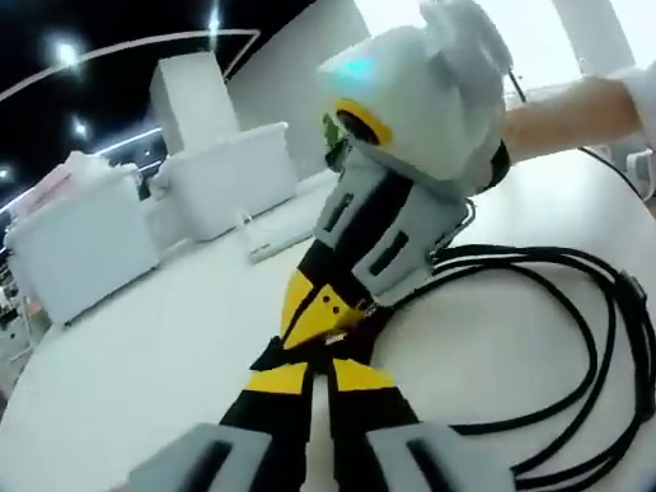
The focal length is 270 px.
* **estimated depth of point (280,36):** 9ft
* **point (183,107) / point (252,197) distance:** 8ft
* **foreground pick, point (298,303) vs point (183,107):** Point (298,303)
* **farther from camera (point (252,99) vs point (252,197)):** Point (252,99)
